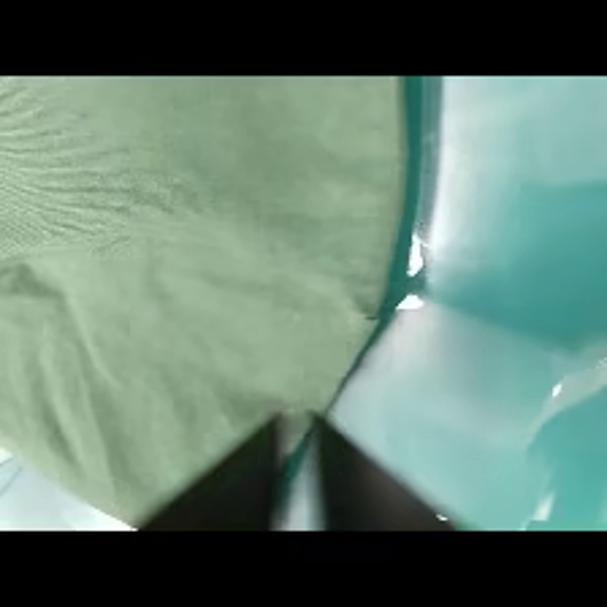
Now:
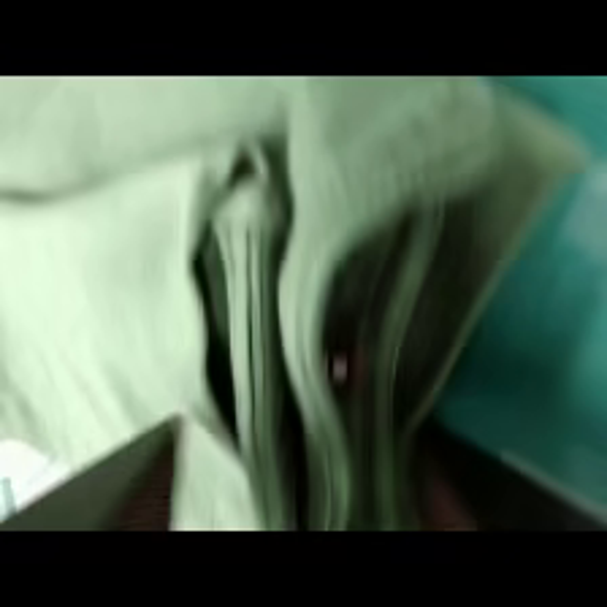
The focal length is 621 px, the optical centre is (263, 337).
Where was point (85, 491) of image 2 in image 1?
on the gripper
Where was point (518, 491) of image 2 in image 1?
on the gripper
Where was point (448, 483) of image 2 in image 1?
on the gripper
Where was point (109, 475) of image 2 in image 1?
on the gripper
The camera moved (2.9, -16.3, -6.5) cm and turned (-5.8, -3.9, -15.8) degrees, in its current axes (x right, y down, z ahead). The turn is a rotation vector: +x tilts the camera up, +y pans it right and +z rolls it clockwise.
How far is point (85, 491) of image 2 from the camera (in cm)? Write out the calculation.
In image 1: it moves with the camera, so can't triangulate
Depth by eye ≈ 12.0 cm
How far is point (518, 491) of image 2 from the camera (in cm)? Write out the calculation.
In image 1: it moves with the camera, so can't triangulate
Depth by eye ≈ 11.6 cm
